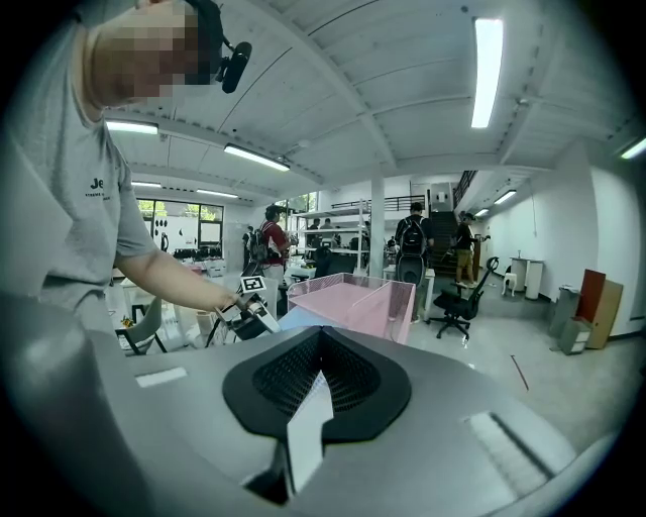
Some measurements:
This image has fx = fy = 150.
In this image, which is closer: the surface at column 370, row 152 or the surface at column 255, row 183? The surface at column 370, row 152
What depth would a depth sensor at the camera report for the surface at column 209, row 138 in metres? ~1.68 m
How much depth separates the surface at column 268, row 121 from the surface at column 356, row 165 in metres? ~1.32 m
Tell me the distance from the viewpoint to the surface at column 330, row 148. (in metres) ~2.49 m
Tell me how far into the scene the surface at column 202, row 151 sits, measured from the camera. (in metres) ~2.18 m
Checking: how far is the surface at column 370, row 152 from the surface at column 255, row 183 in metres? ~3.32 m
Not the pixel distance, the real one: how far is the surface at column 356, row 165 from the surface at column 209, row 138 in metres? ~2.83 m
